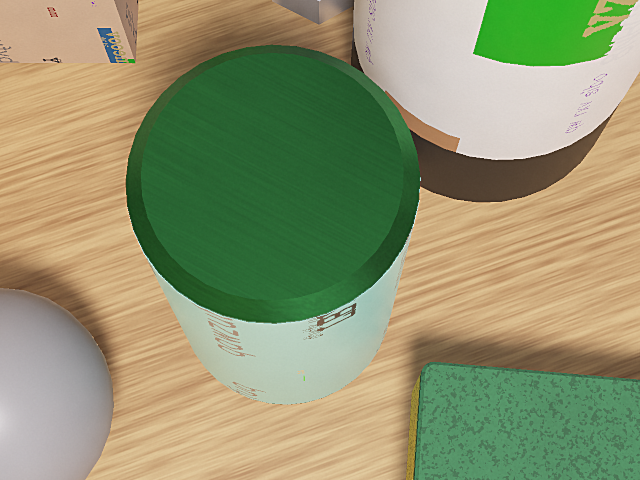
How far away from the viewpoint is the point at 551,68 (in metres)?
0.289

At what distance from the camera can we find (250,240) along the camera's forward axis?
256 millimetres

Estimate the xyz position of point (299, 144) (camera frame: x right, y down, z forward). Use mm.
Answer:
(-5, -21, 263)

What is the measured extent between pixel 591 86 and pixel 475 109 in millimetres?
31

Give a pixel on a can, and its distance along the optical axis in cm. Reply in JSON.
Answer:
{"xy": [276, 216], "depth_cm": 25.8}

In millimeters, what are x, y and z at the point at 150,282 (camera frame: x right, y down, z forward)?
(-54, 14, 379)

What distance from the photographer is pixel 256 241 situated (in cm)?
25.6

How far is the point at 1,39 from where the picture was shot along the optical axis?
1.259 feet

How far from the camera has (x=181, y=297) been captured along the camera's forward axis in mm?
261

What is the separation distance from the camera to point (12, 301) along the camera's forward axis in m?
0.323

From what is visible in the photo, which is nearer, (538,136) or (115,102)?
(538,136)

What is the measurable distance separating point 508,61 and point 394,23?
3.4 cm

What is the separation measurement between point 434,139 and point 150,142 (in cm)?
11.1

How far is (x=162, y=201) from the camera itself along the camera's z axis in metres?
0.259

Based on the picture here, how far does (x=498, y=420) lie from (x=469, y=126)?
0.269 feet

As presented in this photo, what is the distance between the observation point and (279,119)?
0.264 m

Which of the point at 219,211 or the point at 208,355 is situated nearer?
the point at 219,211

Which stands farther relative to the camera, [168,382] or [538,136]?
[168,382]
